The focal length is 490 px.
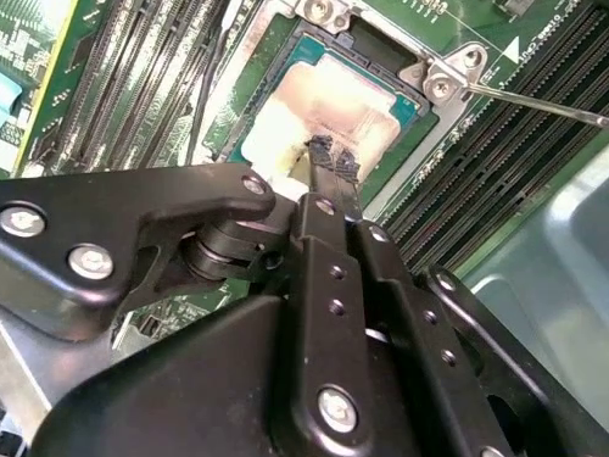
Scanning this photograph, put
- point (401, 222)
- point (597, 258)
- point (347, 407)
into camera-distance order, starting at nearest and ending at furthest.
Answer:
point (347, 407)
point (597, 258)
point (401, 222)

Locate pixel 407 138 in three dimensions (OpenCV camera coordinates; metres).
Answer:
(0.036, -0.031, 0.169)

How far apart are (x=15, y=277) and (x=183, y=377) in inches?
1.03

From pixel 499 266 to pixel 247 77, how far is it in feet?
0.403

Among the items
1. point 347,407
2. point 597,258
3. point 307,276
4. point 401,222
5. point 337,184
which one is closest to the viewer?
point 347,407

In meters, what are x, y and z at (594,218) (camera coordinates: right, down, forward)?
(0.102, -0.003, 0.173)

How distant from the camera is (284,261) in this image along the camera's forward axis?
103 millimetres

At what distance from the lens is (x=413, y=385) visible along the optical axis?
82 mm

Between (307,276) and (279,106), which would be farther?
(279,106)

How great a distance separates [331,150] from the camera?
15.8cm

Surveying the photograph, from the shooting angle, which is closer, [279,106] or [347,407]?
[347,407]

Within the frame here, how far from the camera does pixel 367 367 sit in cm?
7.3

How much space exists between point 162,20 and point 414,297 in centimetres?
10.9

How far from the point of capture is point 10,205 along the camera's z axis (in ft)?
0.228

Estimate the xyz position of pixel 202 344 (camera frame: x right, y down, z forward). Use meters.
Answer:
(-0.015, 0.017, 0.070)

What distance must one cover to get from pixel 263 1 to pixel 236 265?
0.267 feet

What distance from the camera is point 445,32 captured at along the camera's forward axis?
0.490ft

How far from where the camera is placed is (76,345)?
68 millimetres

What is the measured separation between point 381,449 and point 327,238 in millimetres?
48

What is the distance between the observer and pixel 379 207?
0.184 metres

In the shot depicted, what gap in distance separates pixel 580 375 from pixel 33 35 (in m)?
0.199

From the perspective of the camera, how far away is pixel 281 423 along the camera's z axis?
62 millimetres

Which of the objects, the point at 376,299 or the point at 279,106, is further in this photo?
the point at 279,106
